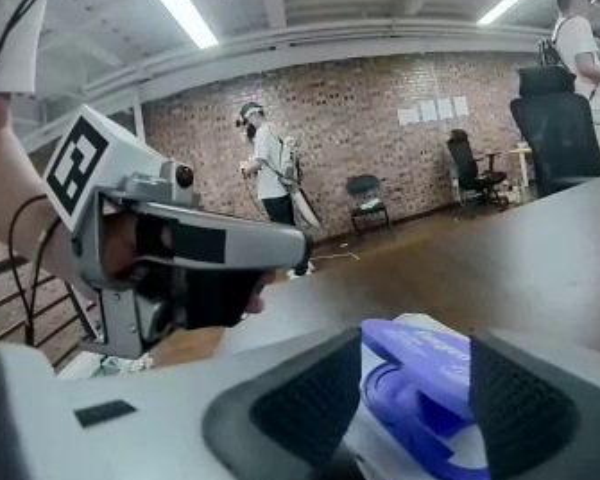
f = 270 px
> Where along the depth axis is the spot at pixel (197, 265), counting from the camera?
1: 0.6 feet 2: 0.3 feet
1
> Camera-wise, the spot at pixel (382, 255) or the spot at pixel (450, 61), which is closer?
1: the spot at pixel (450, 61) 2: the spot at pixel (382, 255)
2
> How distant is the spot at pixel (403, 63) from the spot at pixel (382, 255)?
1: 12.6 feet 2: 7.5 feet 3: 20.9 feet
1
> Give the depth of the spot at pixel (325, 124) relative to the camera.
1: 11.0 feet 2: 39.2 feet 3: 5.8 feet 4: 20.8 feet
1
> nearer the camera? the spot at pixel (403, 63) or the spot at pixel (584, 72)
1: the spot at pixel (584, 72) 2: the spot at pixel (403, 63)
1
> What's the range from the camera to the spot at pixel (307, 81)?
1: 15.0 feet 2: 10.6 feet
2
